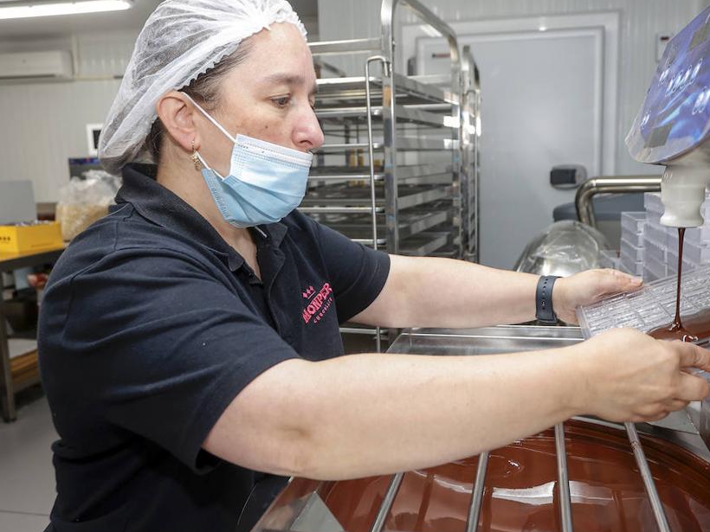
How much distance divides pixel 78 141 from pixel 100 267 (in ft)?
25.2

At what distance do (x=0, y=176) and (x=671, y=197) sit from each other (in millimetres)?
8681

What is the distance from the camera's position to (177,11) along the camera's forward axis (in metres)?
1.05

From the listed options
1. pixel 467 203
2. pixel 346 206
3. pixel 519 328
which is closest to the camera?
pixel 519 328

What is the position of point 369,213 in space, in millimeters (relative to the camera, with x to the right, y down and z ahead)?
(63, -227, 2872)

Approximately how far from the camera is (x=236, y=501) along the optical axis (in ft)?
3.18

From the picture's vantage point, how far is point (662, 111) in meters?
0.66

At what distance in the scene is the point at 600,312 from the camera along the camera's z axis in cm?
107

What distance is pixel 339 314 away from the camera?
55.4 inches

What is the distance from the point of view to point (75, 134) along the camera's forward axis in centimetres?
774

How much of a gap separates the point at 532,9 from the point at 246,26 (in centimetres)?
416

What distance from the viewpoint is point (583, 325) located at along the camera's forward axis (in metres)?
1.03

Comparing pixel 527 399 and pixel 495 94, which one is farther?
pixel 495 94

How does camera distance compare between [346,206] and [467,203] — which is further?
[467,203]

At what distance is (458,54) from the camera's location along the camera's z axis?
342 centimetres

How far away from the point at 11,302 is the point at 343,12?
3.25 meters

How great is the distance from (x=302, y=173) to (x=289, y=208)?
0.20ft

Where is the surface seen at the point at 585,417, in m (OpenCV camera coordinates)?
(0.37, 0.24, 1.04)

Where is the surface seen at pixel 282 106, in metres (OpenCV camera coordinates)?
(-0.11, -0.24, 1.03)

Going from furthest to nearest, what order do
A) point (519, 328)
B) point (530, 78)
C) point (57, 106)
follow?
point (57, 106), point (530, 78), point (519, 328)

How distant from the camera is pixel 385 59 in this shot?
225cm

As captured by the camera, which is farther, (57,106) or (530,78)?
(57,106)

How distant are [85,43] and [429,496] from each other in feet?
25.8
